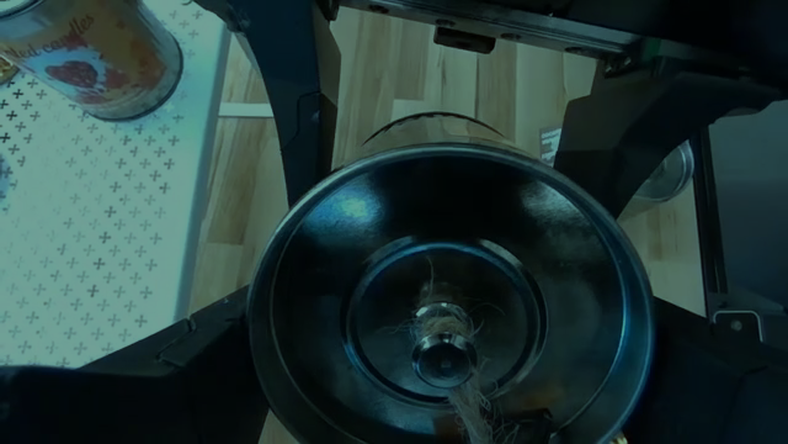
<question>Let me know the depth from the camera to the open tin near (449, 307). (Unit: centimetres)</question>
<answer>7.1</answer>
